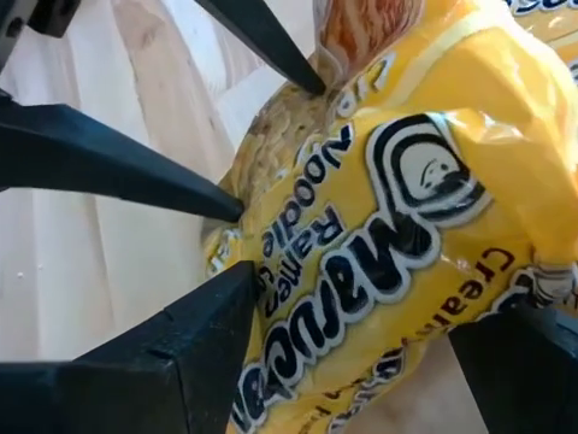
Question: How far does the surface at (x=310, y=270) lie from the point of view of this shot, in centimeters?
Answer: 8.9

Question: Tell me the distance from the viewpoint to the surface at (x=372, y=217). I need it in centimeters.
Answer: 7.6

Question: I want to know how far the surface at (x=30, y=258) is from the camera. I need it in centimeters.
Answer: 23.9

